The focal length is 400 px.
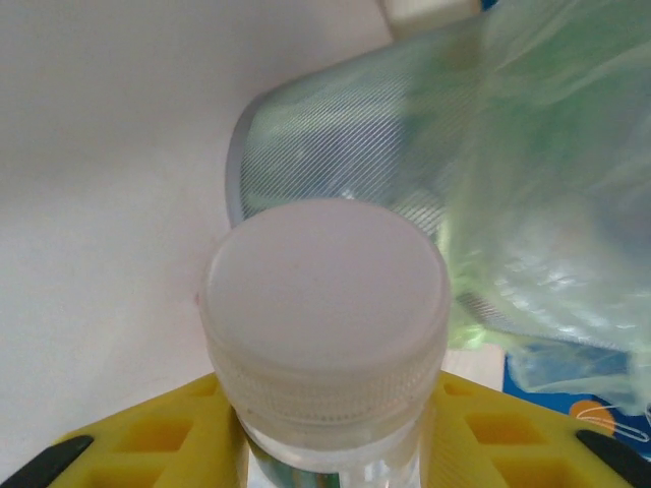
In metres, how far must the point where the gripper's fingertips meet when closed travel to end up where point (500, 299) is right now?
0.13

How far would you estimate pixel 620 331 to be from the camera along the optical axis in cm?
16.3

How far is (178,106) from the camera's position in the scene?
0.932 feet

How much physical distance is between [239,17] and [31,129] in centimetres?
20.3

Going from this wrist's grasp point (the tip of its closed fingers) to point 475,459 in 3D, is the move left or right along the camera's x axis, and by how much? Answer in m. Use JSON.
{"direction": "right", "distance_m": 0.020}

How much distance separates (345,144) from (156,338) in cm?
18.1

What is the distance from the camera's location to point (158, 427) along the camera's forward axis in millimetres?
71

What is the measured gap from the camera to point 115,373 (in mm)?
244

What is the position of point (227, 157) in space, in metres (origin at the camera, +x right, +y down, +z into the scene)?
(-0.080, -0.070, 0.323)

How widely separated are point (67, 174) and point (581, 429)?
0.25 metres

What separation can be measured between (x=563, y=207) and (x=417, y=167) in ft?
0.29

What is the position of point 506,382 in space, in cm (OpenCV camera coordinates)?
(32.3, 25.0, 71.2)

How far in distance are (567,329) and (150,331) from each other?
0.791ft

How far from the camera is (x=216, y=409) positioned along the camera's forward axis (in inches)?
2.86

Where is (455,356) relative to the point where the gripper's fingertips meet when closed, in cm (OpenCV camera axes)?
(24.9, 18.5, 68.1)

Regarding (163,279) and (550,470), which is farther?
(163,279)

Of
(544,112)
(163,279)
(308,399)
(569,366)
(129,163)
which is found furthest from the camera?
(163,279)

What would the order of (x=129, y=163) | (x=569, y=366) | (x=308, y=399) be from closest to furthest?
1. (x=308, y=399)
2. (x=569, y=366)
3. (x=129, y=163)

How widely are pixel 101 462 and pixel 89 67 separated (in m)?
0.24

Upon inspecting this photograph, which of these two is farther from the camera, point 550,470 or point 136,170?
point 136,170

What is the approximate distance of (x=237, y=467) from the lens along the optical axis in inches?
2.97

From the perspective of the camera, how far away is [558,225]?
16.8 centimetres

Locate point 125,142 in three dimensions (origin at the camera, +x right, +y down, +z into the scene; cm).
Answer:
(-12.6, -6.3, 25.0)

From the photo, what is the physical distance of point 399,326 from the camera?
0.172 ft

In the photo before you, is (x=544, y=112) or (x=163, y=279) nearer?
(x=544, y=112)

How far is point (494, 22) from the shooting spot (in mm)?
228

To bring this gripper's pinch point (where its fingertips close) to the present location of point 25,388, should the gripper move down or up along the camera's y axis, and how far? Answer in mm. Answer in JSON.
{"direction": "down", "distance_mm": 40}
